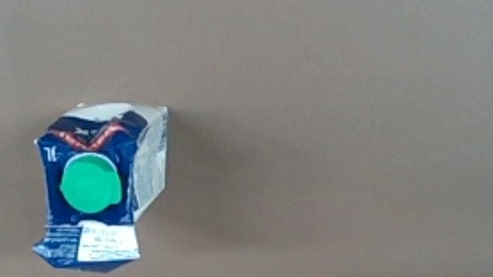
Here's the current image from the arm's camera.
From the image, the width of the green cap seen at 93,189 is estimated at 1.4 inches.
